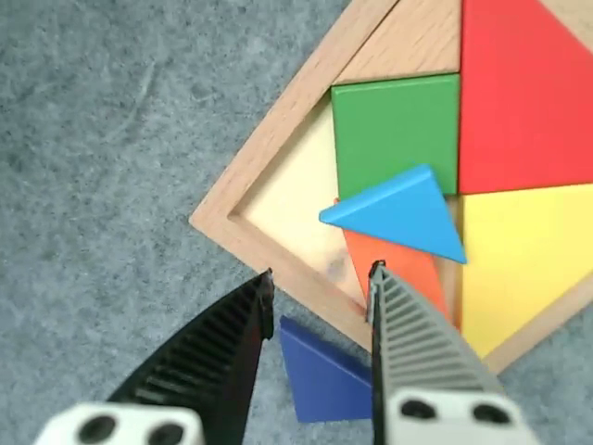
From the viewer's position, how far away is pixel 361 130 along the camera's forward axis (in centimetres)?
12.1

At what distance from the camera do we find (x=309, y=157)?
0.13 metres

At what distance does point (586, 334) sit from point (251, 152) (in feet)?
0.44

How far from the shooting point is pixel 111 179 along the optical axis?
0.476 feet

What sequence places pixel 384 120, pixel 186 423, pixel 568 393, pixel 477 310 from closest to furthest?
pixel 186 423, pixel 384 120, pixel 477 310, pixel 568 393

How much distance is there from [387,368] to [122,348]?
125 millimetres

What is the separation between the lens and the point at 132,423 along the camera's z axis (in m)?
0.07

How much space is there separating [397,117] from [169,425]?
0.09 meters

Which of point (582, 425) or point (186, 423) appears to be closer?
point (186, 423)

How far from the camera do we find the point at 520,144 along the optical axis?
0.390ft

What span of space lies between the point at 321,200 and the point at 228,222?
3.2cm

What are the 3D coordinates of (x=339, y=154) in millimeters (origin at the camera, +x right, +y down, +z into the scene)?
(13, -20, 124)

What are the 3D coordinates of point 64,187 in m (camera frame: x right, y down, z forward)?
(-0.081, -0.012, 0.148)

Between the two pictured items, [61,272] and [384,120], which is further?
[61,272]

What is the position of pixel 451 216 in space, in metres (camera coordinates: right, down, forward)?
(0.050, -0.002, 0.134)

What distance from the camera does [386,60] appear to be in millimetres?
114

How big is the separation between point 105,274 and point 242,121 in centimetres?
8.0

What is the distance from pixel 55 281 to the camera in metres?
0.16

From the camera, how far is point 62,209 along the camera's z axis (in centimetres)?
15.1

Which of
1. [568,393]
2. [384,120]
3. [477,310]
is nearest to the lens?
[384,120]

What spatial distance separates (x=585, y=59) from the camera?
110 mm

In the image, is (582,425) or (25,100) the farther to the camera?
(582,425)

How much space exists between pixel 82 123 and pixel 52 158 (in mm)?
18
